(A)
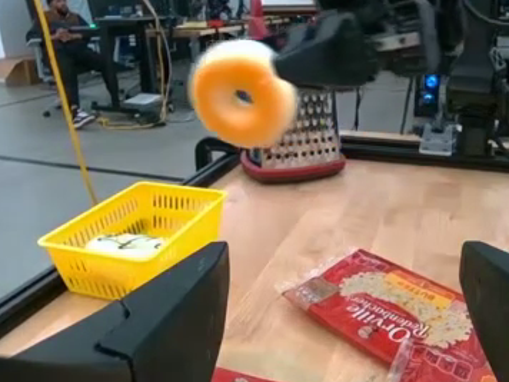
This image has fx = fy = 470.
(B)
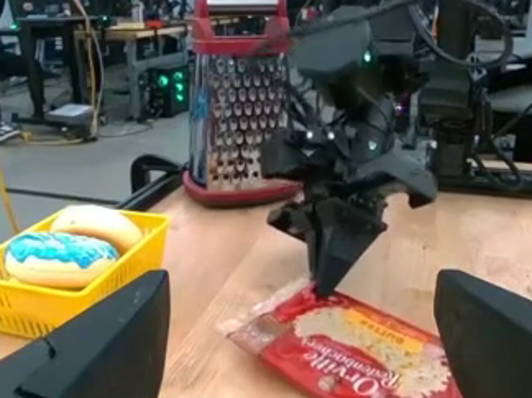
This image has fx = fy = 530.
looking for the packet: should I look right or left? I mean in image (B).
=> Right
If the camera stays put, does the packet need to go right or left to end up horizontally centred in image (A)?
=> Left
